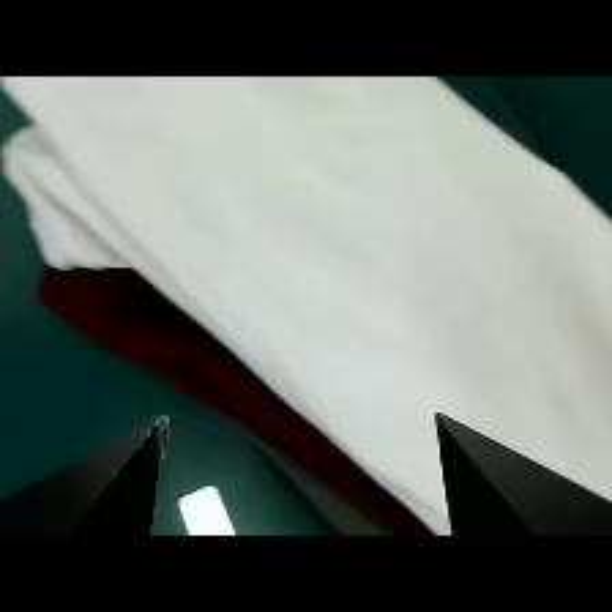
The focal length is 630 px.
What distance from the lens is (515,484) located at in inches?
4.82

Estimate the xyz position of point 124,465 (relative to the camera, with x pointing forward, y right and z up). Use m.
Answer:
(0.135, -0.031, -0.027)

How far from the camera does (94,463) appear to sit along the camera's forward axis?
13.6 centimetres

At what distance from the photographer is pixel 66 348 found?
1.460 ft

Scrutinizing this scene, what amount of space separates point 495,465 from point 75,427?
0.355 m

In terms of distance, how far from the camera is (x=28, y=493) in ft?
0.398

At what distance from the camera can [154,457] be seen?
0.515 ft

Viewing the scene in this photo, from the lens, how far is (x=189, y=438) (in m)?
0.421

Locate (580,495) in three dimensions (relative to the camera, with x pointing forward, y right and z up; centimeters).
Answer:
(11.7, 5.9, -2.9)

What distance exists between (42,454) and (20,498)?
340 mm

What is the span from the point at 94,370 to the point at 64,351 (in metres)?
0.027

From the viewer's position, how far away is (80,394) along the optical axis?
0.438 m

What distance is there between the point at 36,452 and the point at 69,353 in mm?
72

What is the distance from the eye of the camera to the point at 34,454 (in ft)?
1.436

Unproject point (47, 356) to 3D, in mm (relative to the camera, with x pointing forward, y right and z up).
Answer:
(446, -155, -12)

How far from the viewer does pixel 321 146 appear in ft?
1.427
